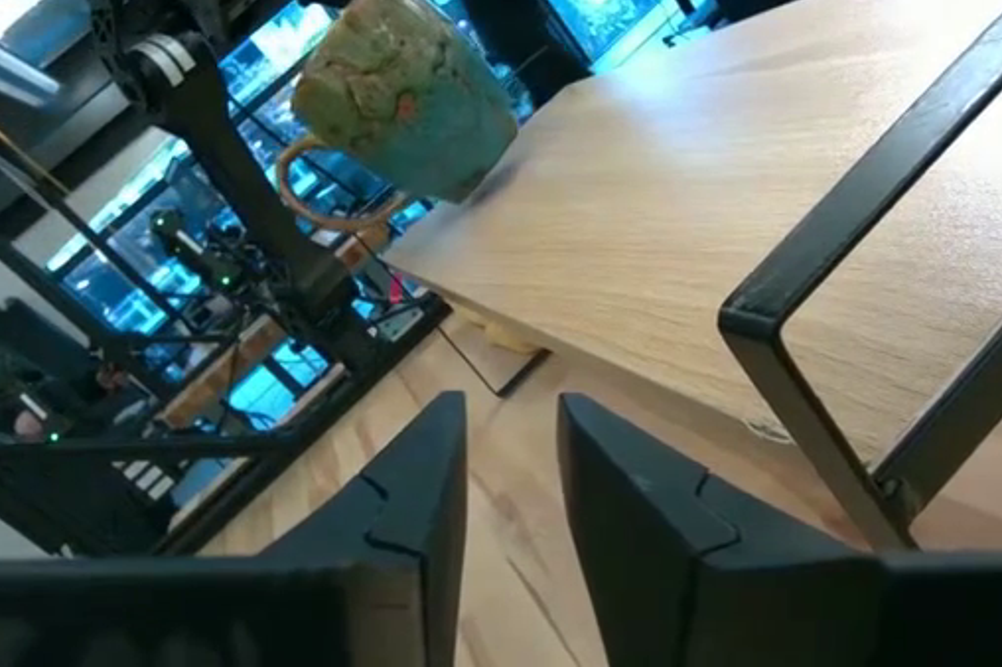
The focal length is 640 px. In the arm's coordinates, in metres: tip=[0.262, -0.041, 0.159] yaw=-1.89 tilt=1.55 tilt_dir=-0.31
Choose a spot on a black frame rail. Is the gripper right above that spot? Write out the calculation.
Black frame rail: at (884, 498)
Going straight down, the gripper lands at: (628, 531)
Offset right in the image ~ 0.039 m
Offset up in the image ~ -0.019 m (measured in the arm's xy plane; from this camera angle, the point appears above the landing spot)
Image right, in the arm's axes = (cos(yaw), sin(yaw)) = (cos(-1.89), sin(-1.89)) = (-0.314, -0.949)
Image up, in the arm's axes = (-sin(yaw), cos(yaw)) = (0.949, -0.314)
Move = offset right * image right + offset up * image up = 0.039 * (-0.314, -0.949) + (-0.019) * (0.949, -0.314) = (-0.030, -0.031) m
New position = tip + move = (0.262, -0.041) + (-0.030, -0.031) = (0.232, -0.072) m
Distance to move = sqrt((-0.030)**2 + (-0.031)**2) = 0.043 m
Lined up (within 0.02 m)? 0.043 >= 0.02, so no
